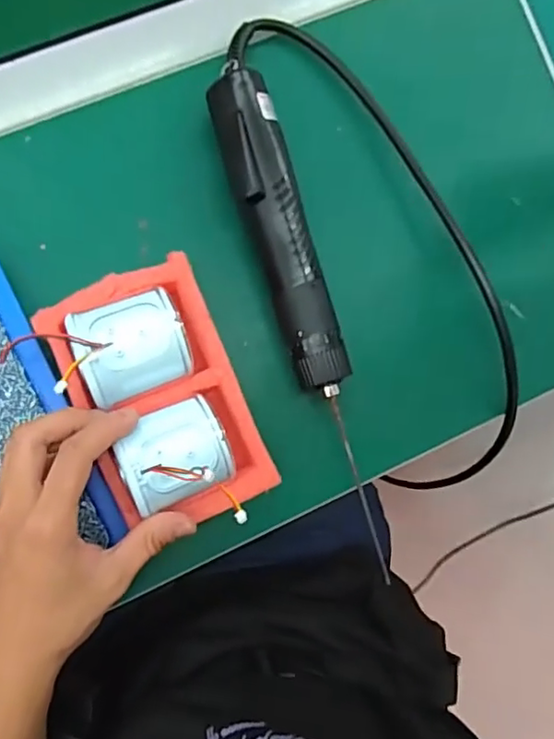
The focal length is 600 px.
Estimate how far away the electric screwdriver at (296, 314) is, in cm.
37.4
